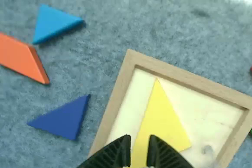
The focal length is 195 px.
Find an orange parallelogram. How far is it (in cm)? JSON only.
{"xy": [21, 58], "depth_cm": 16.4}
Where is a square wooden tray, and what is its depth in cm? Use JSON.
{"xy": [195, 84], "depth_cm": 15.9}
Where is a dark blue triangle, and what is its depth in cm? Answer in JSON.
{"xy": [65, 119], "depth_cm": 17.4}
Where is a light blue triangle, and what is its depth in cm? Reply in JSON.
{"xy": [52, 22], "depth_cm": 15.3}
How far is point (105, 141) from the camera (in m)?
0.18
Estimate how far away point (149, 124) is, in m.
0.17
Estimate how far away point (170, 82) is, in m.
0.17
